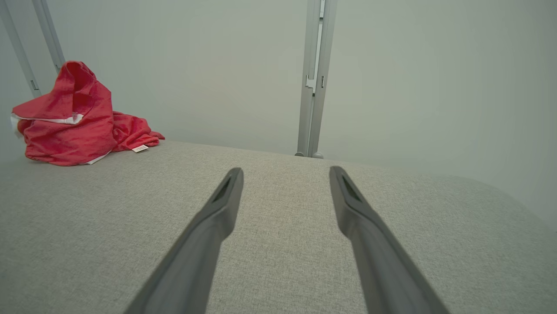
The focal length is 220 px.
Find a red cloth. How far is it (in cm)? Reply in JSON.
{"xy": [68, 140], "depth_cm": 39.9}
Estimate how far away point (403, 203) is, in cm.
33.6
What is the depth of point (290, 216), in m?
0.292
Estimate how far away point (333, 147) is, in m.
0.757
